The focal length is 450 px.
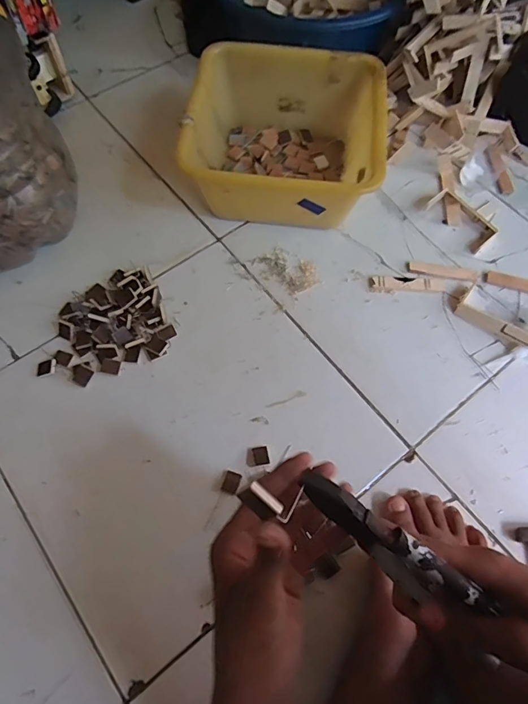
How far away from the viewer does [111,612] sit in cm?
46.4

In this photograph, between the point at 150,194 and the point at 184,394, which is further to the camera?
the point at 150,194

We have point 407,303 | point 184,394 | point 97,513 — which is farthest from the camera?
point 407,303

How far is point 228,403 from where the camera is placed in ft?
1.831

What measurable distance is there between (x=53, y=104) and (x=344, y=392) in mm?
665

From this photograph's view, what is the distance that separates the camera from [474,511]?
0.513m

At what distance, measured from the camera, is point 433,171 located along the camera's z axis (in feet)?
2.304

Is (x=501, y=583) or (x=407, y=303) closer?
(x=501, y=583)

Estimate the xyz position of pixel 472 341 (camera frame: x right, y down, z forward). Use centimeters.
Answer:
(28.0, -1.4, 60.1)

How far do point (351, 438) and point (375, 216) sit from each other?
0.346 meters

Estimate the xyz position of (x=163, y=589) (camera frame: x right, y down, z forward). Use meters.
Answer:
(-0.108, 0.255, 0.480)

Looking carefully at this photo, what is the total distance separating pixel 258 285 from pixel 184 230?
146 millimetres

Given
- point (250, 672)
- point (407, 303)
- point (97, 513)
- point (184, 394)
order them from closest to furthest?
1. point (250, 672)
2. point (97, 513)
3. point (184, 394)
4. point (407, 303)

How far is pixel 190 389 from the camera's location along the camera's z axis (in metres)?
0.565

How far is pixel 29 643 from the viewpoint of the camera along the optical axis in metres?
0.445

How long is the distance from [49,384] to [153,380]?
0.413 ft

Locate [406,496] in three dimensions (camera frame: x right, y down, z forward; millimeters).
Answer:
(161, 164, 505)

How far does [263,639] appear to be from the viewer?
0.281 meters

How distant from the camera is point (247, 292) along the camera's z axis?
0.625 m

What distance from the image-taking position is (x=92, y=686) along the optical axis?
1.415 ft

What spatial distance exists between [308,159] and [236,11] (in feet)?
0.884

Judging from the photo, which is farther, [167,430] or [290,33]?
[290,33]

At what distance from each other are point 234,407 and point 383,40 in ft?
2.345
